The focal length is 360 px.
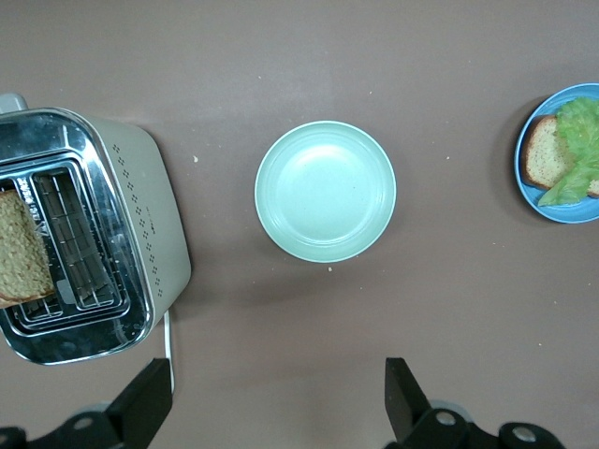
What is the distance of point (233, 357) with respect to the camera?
0.573 metres

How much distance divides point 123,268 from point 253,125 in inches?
10.37

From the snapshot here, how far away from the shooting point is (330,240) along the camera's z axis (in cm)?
53.8

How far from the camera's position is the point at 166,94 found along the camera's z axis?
1.628 feet

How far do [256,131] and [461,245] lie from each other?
35.3 centimetres

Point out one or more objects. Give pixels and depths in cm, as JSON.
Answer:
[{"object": "toaster", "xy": [154, 235], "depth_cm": 40.8}]

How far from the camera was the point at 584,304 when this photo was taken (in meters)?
0.585

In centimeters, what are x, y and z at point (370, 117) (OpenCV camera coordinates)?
(9.6, -15.8, 51.5)

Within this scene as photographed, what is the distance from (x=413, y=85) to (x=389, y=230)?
0.688 ft

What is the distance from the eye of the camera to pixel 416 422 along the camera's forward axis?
0.111 m

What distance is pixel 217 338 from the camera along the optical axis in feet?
1.856

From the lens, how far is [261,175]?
1.657 feet

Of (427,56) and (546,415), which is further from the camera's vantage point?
(546,415)

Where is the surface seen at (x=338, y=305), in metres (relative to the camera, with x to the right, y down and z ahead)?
(0.056, 0.120, 0.565)

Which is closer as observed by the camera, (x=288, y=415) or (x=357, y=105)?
(x=357, y=105)

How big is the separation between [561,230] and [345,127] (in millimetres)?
377

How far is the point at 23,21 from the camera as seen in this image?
47.1 cm

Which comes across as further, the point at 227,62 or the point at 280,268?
the point at 280,268
